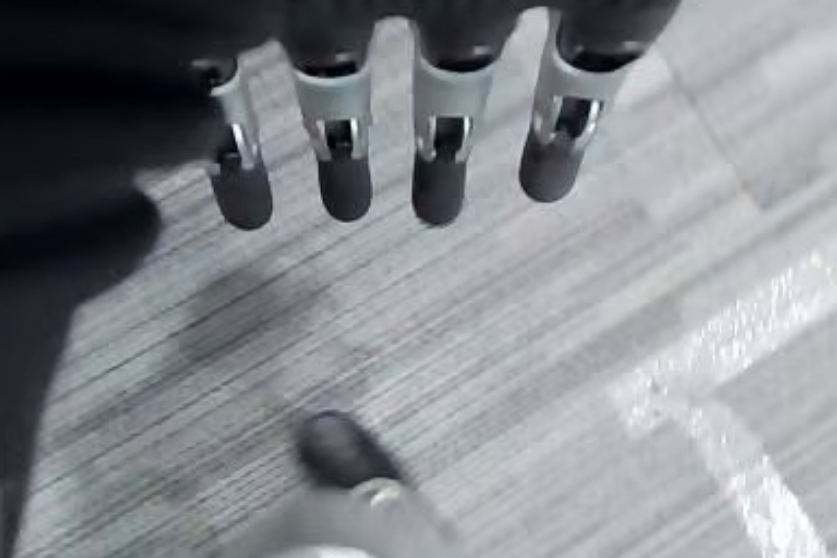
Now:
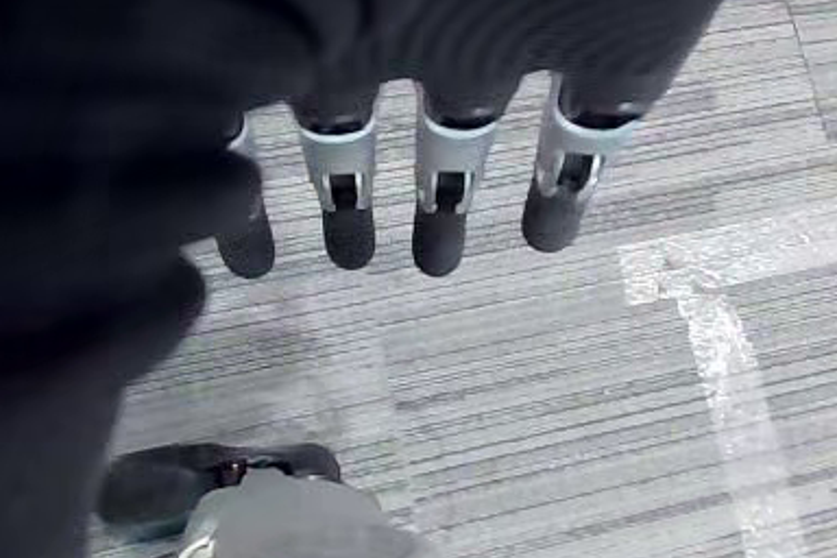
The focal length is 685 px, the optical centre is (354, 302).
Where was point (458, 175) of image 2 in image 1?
moved
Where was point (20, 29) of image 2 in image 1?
on the gripper
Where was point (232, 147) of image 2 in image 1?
on the gripper
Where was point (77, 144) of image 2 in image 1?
on the gripper
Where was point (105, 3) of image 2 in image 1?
on the gripper
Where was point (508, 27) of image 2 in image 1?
on the gripper
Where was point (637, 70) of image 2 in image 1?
on the gripper
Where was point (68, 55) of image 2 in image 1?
on the gripper
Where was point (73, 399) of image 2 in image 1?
on the gripper
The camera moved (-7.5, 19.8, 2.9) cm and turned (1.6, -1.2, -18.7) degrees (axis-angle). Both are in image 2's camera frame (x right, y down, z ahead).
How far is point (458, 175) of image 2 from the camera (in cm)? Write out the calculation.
Same point in image 1: it moved, so can't triangulate
Depth by eye ≈ 19.0 cm
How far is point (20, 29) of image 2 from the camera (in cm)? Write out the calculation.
Same point in image 1: it moves with the camera, so can't triangulate
Depth by eye ≈ 4.7 cm
